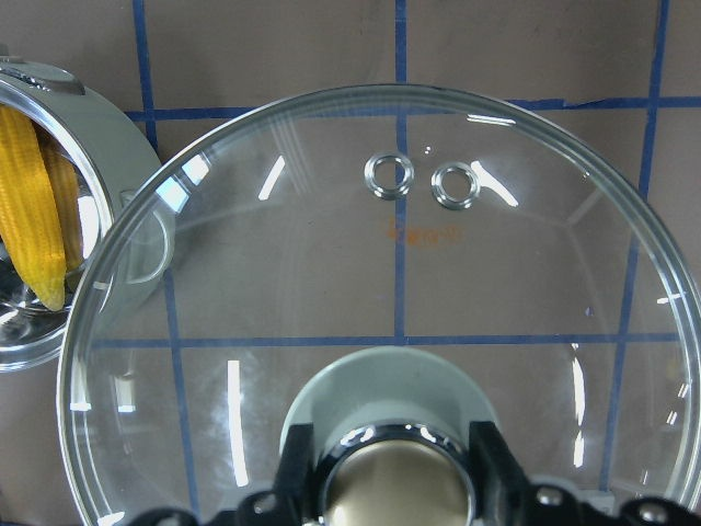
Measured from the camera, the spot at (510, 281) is twenty inches away.
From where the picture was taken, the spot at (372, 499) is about five inches away.
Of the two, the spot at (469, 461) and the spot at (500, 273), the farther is the spot at (500, 273).
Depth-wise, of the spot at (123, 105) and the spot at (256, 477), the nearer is the spot at (256, 477).
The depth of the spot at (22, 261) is seventeen inches.
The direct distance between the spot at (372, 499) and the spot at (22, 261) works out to seventeen inches.
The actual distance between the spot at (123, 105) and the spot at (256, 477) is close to fifteen inches.
